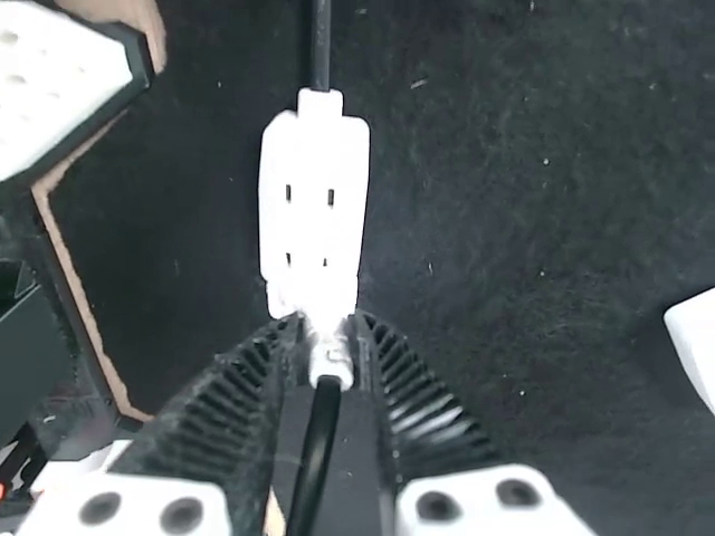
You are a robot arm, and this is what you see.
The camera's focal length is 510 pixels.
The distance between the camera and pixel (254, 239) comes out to 16.2 cm.
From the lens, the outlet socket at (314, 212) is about 13.7 cm away.
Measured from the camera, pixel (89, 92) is 13.1 cm away.
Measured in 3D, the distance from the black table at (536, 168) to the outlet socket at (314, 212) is 6.6 cm.
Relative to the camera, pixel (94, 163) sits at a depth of 15.3 cm.
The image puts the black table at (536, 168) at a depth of 14.7 cm.
